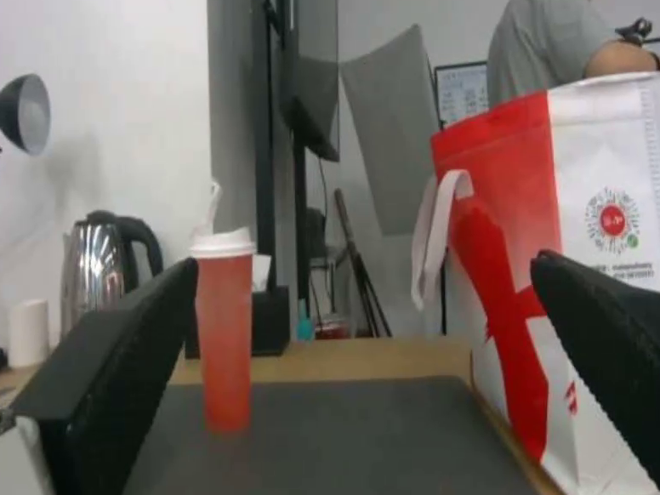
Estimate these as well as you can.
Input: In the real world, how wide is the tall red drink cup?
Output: approx. 2.6 in
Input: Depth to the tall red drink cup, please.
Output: approx. 20.5 in
